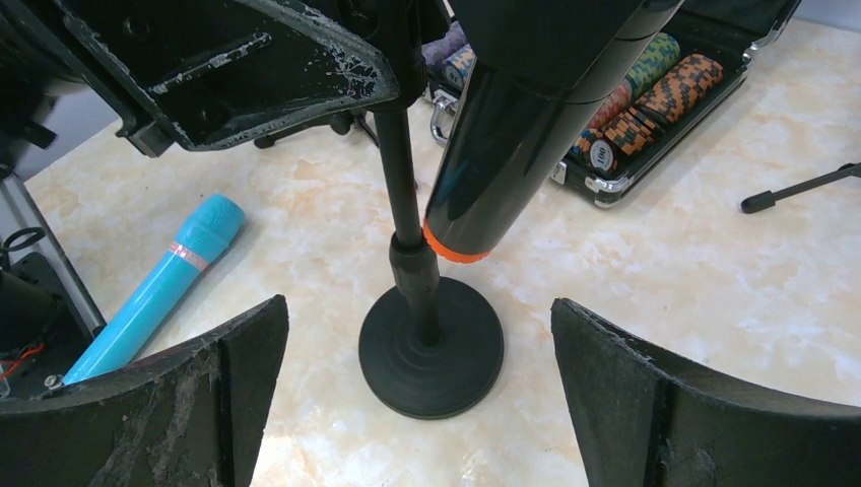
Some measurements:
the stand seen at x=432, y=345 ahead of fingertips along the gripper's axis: 3 in
